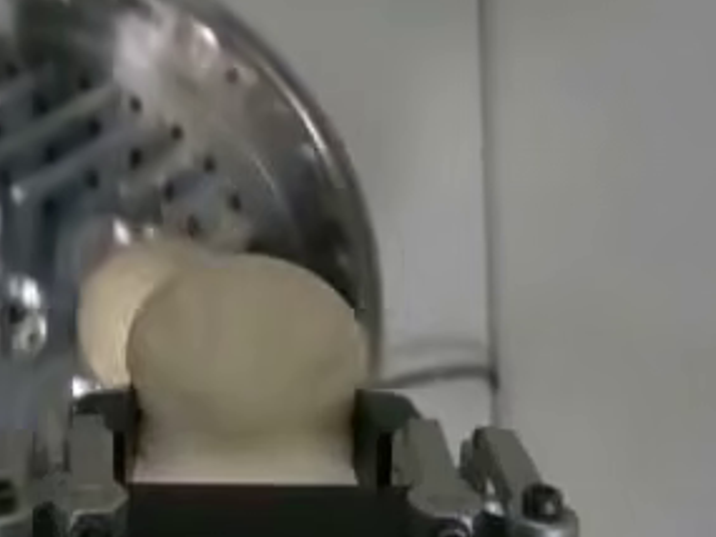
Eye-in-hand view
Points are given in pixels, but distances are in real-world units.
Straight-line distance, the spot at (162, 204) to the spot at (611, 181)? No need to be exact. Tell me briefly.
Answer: Approximately 27 cm.
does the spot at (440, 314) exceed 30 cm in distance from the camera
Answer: Yes.
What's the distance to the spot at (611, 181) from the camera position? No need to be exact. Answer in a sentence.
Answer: Its depth is about 51 cm.
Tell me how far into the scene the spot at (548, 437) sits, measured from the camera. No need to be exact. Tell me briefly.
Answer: Roughly 54 cm from the viewpoint.
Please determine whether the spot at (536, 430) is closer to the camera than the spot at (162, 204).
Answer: No.
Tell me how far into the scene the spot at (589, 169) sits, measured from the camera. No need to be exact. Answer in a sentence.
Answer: That's 54 cm.
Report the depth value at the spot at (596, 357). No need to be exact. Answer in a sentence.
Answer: It's 51 cm away.
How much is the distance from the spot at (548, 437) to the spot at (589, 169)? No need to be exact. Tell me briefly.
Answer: About 16 cm apart.
